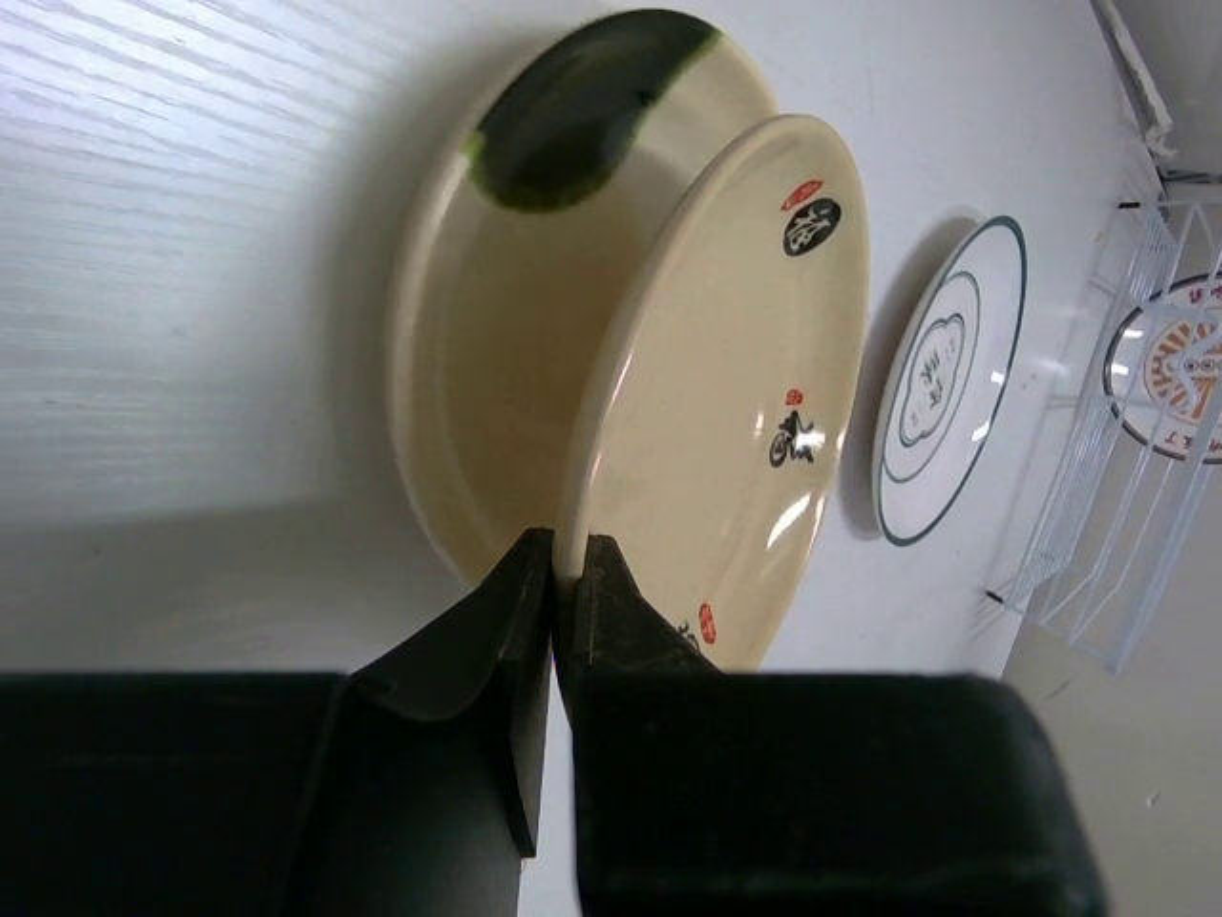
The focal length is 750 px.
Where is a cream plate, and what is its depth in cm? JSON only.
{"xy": [554, 191], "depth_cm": 16.9}
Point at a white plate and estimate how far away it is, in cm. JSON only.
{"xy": [1165, 358], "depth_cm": 69.0}
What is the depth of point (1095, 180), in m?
0.546
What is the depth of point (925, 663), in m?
0.626
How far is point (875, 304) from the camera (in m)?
0.338
